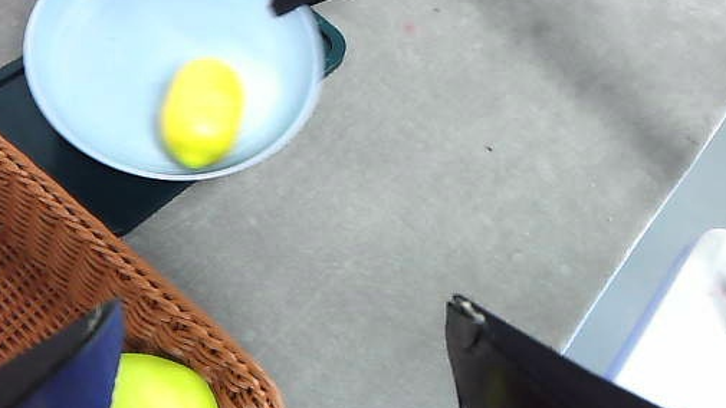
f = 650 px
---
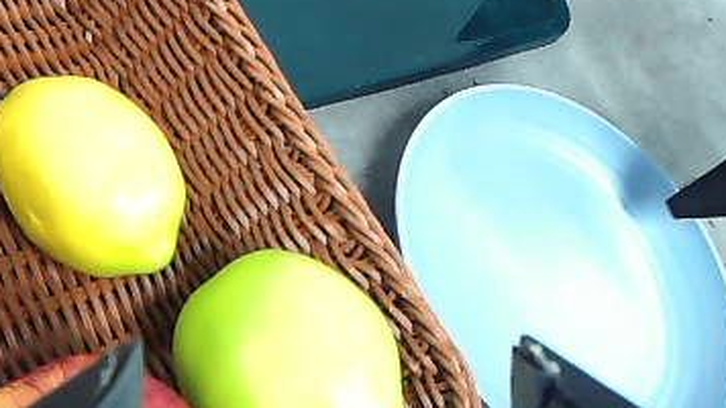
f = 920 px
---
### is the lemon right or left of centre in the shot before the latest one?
Left

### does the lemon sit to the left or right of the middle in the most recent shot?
Left

